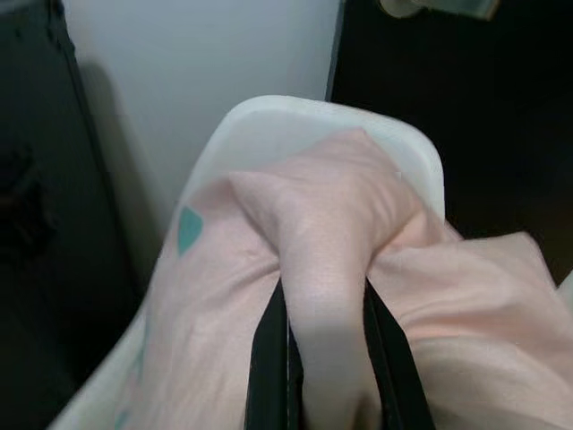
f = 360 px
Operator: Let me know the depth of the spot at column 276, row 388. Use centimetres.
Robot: 6.5 centimetres
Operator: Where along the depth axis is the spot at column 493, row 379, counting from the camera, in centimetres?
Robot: 9.5 centimetres
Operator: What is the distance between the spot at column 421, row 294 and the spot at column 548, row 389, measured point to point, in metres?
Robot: 0.039 metres
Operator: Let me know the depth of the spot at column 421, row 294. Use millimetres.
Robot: 116 millimetres
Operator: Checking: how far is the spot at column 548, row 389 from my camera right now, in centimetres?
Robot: 9.6 centimetres
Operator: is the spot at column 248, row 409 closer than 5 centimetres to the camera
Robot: no
